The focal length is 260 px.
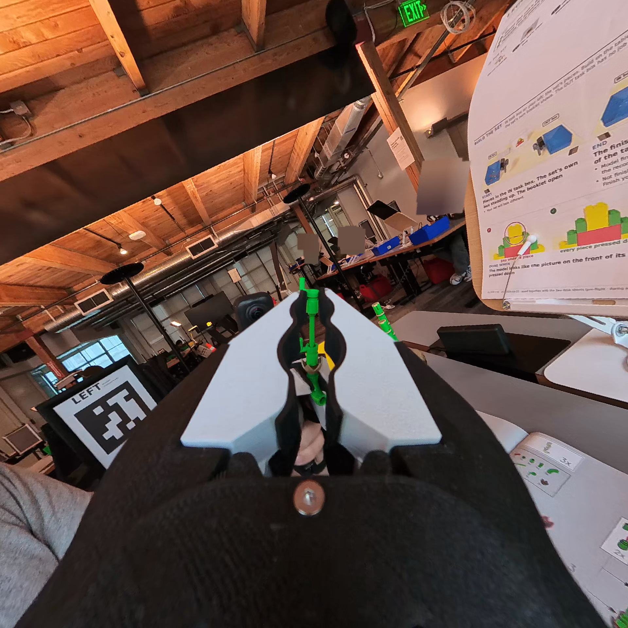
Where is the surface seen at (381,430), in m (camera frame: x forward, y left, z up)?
(0.066, -0.017, -0.029)

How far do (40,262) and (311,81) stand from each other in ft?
15.018

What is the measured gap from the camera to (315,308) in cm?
13.9

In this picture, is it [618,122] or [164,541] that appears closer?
[164,541]

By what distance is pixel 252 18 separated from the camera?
2470 millimetres

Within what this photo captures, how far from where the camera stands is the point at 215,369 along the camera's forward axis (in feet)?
0.276

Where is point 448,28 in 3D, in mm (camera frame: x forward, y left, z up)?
(3249, -1664, 3523)

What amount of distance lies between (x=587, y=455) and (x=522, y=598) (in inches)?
14.56

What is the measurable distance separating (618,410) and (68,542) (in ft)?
2.115

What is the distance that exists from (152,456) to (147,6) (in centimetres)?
351.2

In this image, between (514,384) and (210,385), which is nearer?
(210,385)

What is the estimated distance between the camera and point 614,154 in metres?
0.249

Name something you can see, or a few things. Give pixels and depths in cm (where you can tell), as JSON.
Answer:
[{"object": "instruction board", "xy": [550, 176], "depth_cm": 30.1}, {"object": "partly built bamboo model", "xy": [383, 321]}]

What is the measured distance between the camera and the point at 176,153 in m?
2.636

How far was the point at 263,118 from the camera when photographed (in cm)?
279.5

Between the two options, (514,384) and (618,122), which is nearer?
(618,122)

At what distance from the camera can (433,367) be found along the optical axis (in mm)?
578

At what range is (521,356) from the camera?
1.534 feet
